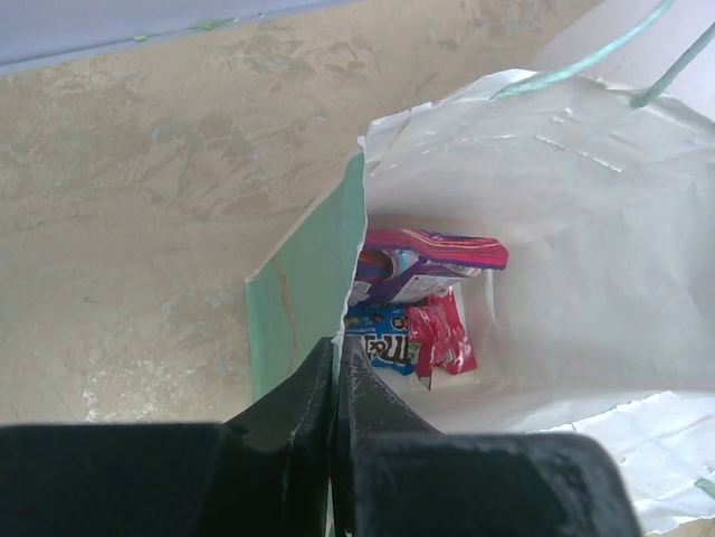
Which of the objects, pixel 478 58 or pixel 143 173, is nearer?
pixel 143 173

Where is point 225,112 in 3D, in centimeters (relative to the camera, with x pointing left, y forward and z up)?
(12.3, 38.4, 14.2)

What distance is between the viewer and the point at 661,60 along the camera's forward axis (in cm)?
26.3

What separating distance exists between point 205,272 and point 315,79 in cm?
21.3

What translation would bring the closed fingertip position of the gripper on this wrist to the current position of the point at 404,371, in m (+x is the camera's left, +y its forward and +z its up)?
(-0.044, 0.223, -0.060)

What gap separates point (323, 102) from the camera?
1.369ft

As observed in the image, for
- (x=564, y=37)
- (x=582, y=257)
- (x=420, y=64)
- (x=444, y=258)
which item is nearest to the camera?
(x=444, y=258)

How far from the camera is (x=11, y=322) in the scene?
30.6 cm

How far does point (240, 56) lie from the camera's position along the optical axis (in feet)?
1.303

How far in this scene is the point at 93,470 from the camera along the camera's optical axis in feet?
0.101

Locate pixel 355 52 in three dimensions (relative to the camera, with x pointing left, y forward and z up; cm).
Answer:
(0.7, 43.9, 22.4)

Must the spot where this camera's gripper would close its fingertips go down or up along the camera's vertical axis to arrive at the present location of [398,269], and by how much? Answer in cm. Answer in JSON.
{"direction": "up", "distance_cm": 2.7}

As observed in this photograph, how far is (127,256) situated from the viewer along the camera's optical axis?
33.8 centimetres

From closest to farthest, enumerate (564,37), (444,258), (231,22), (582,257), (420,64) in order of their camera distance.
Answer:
1. (444,258)
2. (582,257)
3. (564,37)
4. (231,22)
5. (420,64)

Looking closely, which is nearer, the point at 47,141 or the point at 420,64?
the point at 47,141

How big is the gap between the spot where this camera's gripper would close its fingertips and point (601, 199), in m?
0.207

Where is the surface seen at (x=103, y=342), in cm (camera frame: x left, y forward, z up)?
(19.4, 32.2, -5.3)

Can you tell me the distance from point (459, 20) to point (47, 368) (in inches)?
20.65

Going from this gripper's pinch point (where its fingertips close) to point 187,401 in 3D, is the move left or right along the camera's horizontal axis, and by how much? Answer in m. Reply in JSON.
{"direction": "left", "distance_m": 0.128}

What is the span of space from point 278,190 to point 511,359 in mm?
246

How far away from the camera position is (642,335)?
259 millimetres

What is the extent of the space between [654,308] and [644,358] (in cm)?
3.0

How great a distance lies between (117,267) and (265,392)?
15.0 cm

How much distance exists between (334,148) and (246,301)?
0.546 feet

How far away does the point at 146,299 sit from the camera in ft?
1.107

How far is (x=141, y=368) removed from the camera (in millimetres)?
328

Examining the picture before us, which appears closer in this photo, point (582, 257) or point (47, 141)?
point (582, 257)
